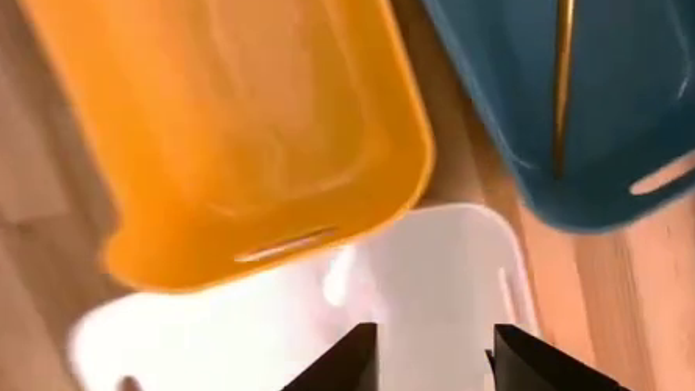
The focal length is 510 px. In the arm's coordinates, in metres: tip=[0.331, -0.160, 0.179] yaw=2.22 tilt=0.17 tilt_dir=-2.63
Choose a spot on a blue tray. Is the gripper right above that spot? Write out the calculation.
Blue tray: at (634, 82)
Going straight down, the gripper lands at: (413, 251)
Gap right in the picture ≈ 0.120 m
Gap up in the picture ≈ 0.079 m
Picture right, in the arm's axes = (cos(yaw), sin(yaw)) = (cos(2.22), sin(2.22)) = (-0.605, 0.797)
Picture up, in the arm's axes = (-sin(yaw), cos(yaw)) = (-0.797, -0.605)
Move = gap right × picture right + gap up × picture up = 0.120 × (-0.605, 0.797) + 0.079 × (-0.797, -0.605) = (-0.136, 0.048) m
Target = tip + move = (0.331, -0.160) + (-0.136, 0.048) = (0.195, -0.112) m
Distance to move = √((-0.136)² + 0.048²) = 0.144 m
Lined up (within 0.02 m)? 0.144 ≥ 0.02, so no
